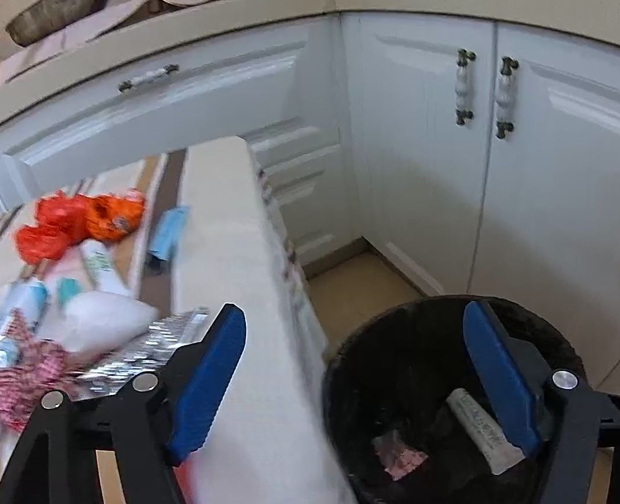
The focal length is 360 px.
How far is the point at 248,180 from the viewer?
329mm

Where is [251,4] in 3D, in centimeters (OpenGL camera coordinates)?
(-12.4, 45.2, -54.4)

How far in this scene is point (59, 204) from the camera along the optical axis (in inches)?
10.56

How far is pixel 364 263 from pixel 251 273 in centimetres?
86.0

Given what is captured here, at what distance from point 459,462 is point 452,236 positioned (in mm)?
438

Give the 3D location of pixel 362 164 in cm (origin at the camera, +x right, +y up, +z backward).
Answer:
(12.7, 21.6, -85.7)

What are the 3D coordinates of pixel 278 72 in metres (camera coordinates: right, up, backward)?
(-0.073, 0.363, -0.663)

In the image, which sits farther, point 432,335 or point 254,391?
point 432,335

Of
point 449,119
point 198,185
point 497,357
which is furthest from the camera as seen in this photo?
point 449,119

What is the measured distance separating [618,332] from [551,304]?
132 mm

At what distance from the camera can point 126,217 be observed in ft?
0.90

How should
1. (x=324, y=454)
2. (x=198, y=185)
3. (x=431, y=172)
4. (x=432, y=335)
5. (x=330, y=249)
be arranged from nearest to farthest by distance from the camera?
(x=324, y=454) → (x=198, y=185) → (x=432, y=335) → (x=431, y=172) → (x=330, y=249)

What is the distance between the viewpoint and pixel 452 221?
0.64 meters

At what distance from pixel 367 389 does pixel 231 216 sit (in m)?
0.26

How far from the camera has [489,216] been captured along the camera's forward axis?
21.22 inches

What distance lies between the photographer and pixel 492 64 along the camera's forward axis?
393 mm

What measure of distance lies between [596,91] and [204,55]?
0.64 meters

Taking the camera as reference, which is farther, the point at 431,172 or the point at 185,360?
the point at 431,172

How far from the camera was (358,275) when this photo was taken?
103.4cm

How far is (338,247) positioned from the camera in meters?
1.03

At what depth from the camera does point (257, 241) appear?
0.25 metres

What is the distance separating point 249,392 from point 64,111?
630 millimetres

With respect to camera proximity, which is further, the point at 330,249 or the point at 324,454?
the point at 330,249
